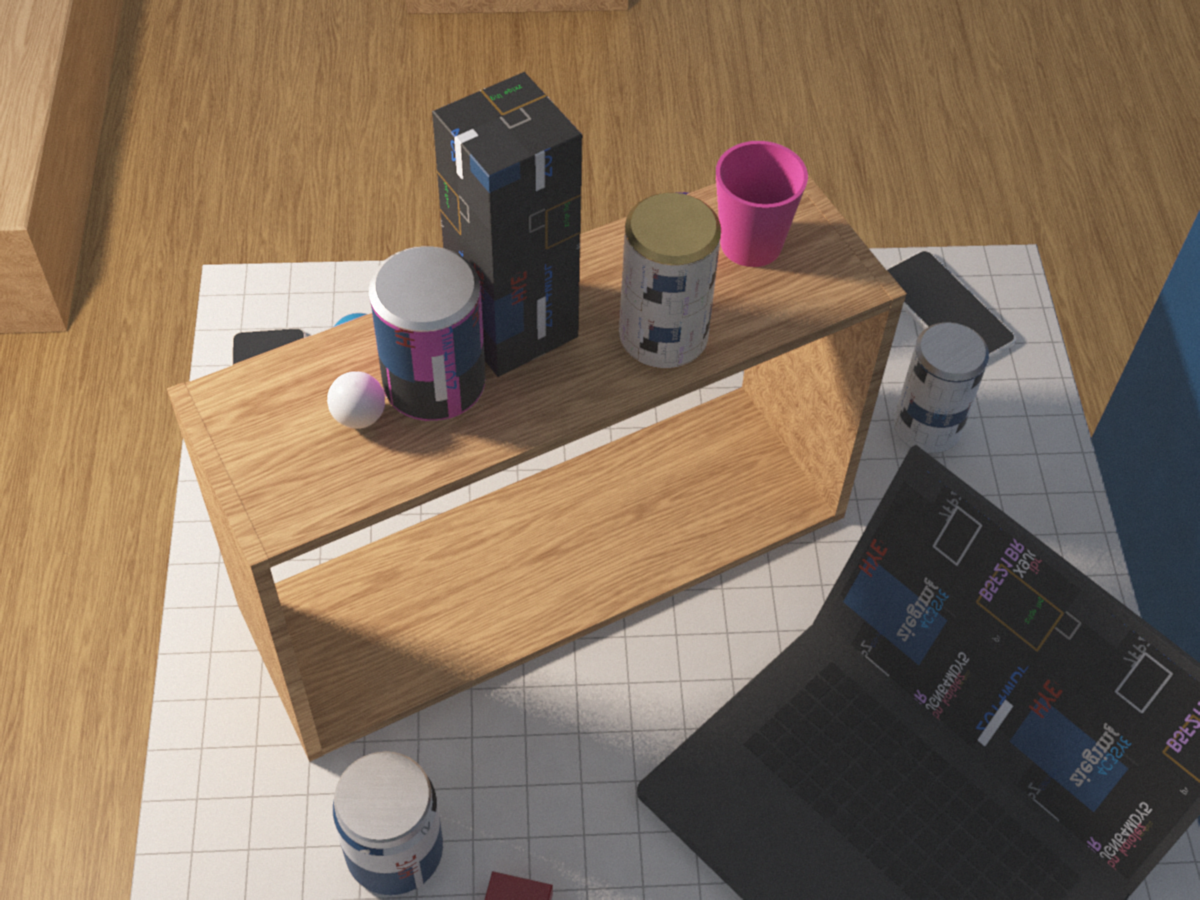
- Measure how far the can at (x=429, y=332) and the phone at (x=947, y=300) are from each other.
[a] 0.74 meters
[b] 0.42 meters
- a
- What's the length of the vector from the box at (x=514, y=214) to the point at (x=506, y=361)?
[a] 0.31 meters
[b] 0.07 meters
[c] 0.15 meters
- c
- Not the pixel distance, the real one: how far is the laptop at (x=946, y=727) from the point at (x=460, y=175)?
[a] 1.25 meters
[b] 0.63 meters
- b
